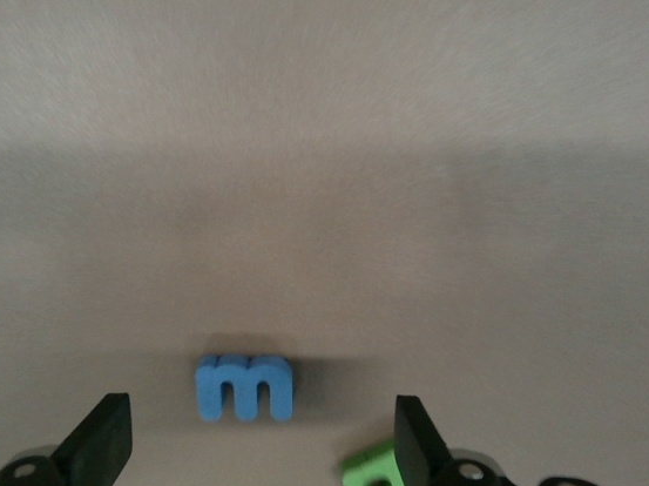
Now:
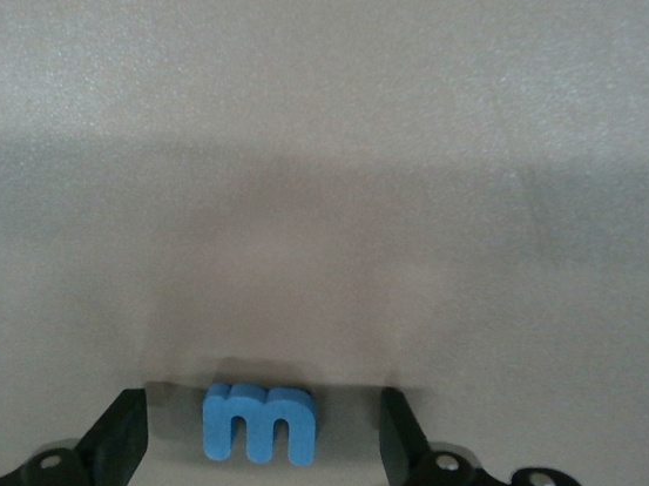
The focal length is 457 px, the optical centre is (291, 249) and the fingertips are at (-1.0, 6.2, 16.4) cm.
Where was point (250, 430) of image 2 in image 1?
[237, 393]
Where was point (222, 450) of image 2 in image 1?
[214, 411]
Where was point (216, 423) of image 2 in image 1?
[207, 389]
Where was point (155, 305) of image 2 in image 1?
[149, 292]
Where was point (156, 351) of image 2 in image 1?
[152, 331]
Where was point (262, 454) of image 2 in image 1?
[248, 413]
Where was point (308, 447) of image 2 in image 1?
[287, 404]
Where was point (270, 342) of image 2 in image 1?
[251, 317]
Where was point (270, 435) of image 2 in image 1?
[254, 396]
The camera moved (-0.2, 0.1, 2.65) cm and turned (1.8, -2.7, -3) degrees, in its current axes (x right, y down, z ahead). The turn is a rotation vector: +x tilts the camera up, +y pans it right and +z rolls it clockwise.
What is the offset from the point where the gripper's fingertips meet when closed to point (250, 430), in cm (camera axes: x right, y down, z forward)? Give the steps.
Same point in image 1: (237, 393)
Lens distortion: small
With the camera's turn undone = (237, 393) rotated by (-1.8, 2.7, 3) degrees = (250, 406)
Disparity in y = 406 - 430 = -24 px
Pixels from centre = 406 - 249 = 157 px
Depth = (focal length * move down - pixels from centre * move ahead) / disparity = (457 * 0.1 - 157 * 2.65) / (-24) = (45.7 - 416.05) / (-24) = -370.35 / (-24) = 15.4 cm
Right of the camera = (x - centre x) * depth / focal length = (250 - 291) * 15.4 / 457 = -1.4 cm
Down from the camera = (y - centre y) * depth / focal length = (430 - 249) * 15.4 / 457 = 6.1 cm
Offset = (right, down, depth) - fingertips = (-1.4, 6.1, 15.4) - (-1.0, 6.2, 16.4) = (-0.4, -0.1, -1.0) cm
Would closing now pinch that exact spot? yes
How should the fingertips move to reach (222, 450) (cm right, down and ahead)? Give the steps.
Same point in image 1: (214, 411)
Lens distortion: small
With the camera's turn undone = (214, 411) rotated by (-1.8, 2.7, 3) degrees = (226, 422)
Disparity in y = 422 - 450 = -28 px
Pixels from centre = 422 - 249 = 173 px
Depth = (focal length * move down - pixels from centre * move ahead) / disparity = (457 * 0.1 - 173 * 2.65) / (-28) = (45.7 - 458.45) / (-28) = -412.75 / (-28) = 14.7 cm
Right of the camera = (x - centre x) * depth / focal length = (222 - 291) * 14.7 / 457 = -2.2 cm
Down from the camera = (y - centre y) * depth / focal length = (450 - 249) * 14.7 / 457 = 6.5 cm
Offset = (right, down, depth) - fingertips = (-2.2, 6.5, 14.7) - (-1.0, 6.2, 16.4) = (-1.2, 0.3, -1.7) cm
Would closing now pinch that exact spot? yes
